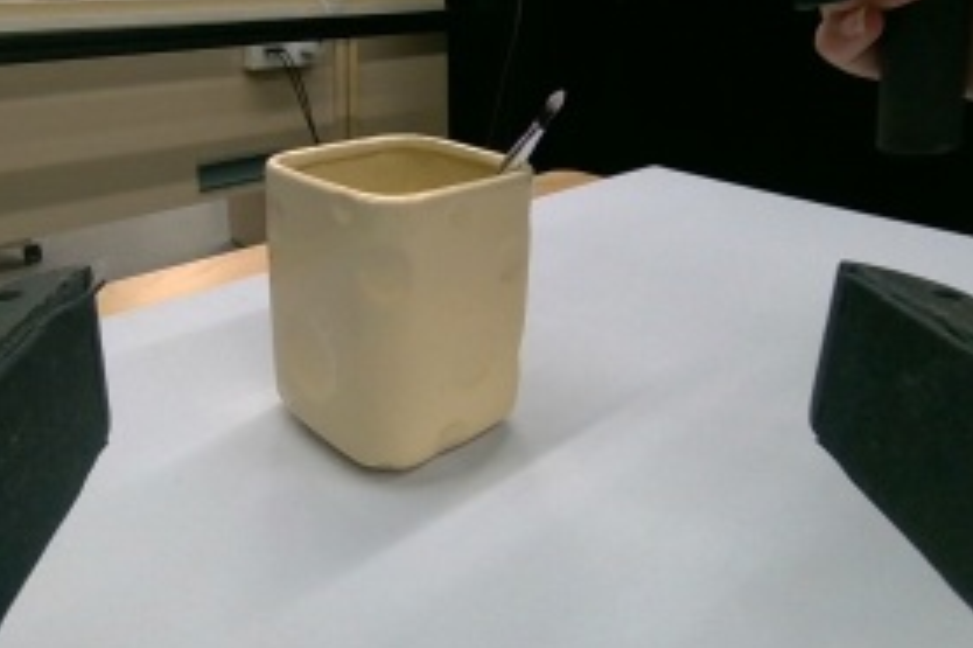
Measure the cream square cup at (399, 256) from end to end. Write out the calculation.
Real size ≈ 13.7 cm
Edge pixels: (399, 134), (399, 467)
Size in pixels = 467 − 134 = 333 px
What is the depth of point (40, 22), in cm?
126.0
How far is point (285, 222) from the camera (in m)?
0.28
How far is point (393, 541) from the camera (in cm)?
25.2
